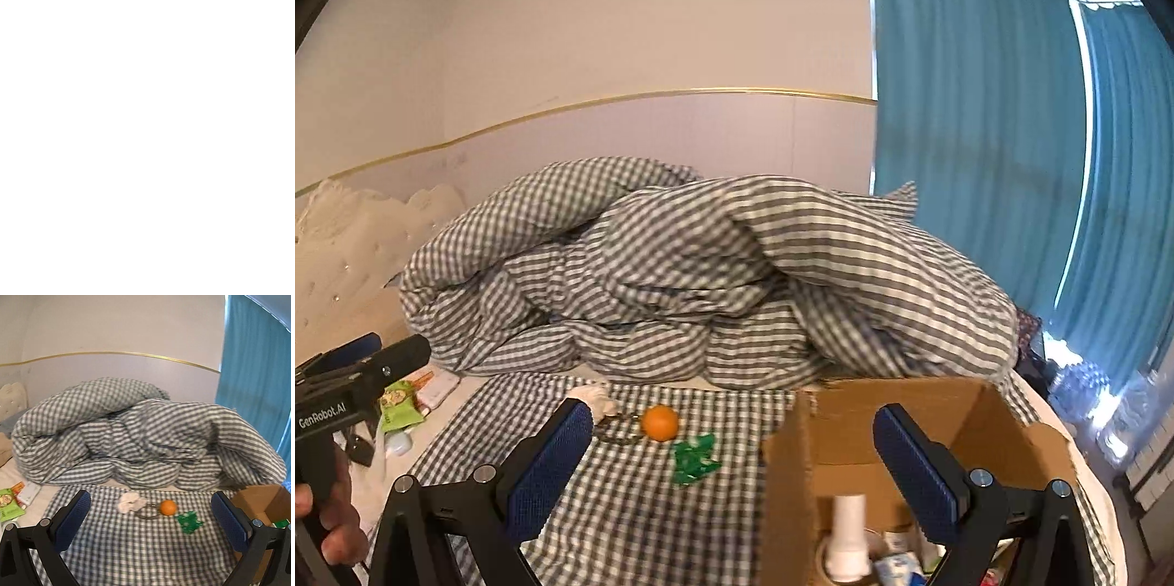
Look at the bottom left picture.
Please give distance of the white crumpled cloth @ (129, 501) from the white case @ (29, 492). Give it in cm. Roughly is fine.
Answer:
Taking depth into account, the white crumpled cloth @ (129, 501) and the white case @ (29, 492) are 39 cm apart.
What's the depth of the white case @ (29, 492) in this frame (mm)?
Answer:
From the viewpoint of this photo, the white case @ (29, 492) is 388 mm away.
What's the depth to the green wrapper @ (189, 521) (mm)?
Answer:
The green wrapper @ (189, 521) is at a depth of 387 mm.
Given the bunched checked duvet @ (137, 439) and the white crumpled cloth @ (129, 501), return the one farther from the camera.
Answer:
Of the two, the bunched checked duvet @ (137, 439) and the white crumpled cloth @ (129, 501), the farther is the bunched checked duvet.
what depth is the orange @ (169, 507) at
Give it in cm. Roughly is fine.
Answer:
Seen from the camera, the orange @ (169, 507) lies at a depth of 43 cm.
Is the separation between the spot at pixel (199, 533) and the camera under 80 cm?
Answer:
yes
